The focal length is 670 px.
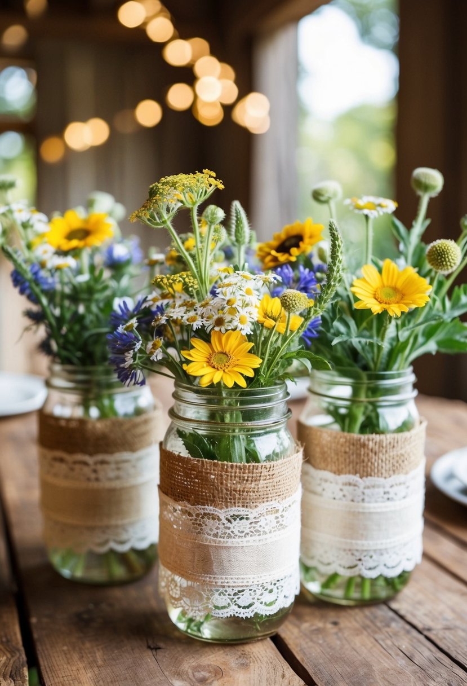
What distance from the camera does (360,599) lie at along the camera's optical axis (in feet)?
2.14

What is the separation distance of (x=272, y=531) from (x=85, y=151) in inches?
141

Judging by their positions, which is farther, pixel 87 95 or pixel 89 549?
pixel 87 95

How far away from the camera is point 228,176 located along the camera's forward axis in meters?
3.18

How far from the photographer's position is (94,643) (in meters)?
0.60

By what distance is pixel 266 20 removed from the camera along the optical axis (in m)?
2.67

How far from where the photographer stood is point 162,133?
3861 millimetres

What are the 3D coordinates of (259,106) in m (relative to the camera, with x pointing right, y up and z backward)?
(0.12, 1.03, -2.92)

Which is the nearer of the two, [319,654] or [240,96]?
[319,654]

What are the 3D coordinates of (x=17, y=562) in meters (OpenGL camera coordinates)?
(-0.25, -0.25, -0.77)

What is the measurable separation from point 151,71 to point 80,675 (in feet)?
12.2

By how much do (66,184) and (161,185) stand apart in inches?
137

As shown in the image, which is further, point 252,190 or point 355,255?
point 252,190

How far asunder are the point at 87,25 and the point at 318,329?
3296mm

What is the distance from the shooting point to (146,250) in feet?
13.3

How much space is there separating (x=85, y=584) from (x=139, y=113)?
353 cm

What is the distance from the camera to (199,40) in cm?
327

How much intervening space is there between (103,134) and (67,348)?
3.39m

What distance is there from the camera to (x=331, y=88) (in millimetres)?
5645

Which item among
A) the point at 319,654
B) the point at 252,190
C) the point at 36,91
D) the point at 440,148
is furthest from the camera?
the point at 36,91

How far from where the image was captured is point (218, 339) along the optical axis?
0.52 meters

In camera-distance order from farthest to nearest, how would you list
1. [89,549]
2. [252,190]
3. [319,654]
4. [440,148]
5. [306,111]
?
[306,111], [252,190], [440,148], [89,549], [319,654]

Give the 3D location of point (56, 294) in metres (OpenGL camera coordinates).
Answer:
(-0.19, 0.05, -0.73)
